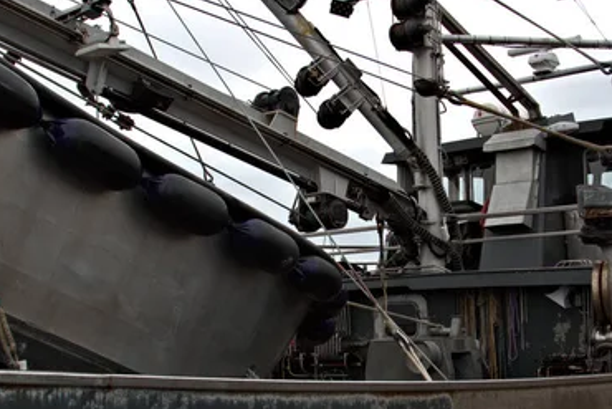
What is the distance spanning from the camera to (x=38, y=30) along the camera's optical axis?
6480 millimetres

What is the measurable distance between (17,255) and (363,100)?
4.03 metres

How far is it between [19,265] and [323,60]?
3.97 metres

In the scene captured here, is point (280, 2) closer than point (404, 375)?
No

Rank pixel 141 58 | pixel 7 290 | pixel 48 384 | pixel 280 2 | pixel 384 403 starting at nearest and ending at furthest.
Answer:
1. pixel 48 384
2. pixel 384 403
3. pixel 7 290
4. pixel 141 58
5. pixel 280 2

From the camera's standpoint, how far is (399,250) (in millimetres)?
9637

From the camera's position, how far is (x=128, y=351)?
5.78 meters

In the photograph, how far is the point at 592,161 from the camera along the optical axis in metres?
9.83

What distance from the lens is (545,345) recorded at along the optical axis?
822 centimetres

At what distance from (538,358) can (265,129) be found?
10.9 ft

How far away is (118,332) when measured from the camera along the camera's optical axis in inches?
225

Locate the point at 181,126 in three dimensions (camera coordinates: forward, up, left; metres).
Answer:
(7.11, 0.60, 0.96)

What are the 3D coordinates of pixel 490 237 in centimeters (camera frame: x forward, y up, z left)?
(930, -34, -192)

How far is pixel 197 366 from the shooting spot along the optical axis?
6.24 meters

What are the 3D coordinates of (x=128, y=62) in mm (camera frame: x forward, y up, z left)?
(6620, 1013, 1265)

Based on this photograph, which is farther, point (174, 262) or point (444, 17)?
point (444, 17)

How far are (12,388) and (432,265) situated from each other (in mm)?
6366

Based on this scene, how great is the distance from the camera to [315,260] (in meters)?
6.51

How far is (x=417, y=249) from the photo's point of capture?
9.15 meters

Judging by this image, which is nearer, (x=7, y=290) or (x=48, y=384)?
(x=48, y=384)

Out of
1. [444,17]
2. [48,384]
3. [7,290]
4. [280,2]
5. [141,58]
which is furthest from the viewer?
[444,17]

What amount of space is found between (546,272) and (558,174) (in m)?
2.17

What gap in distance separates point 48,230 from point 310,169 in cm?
308
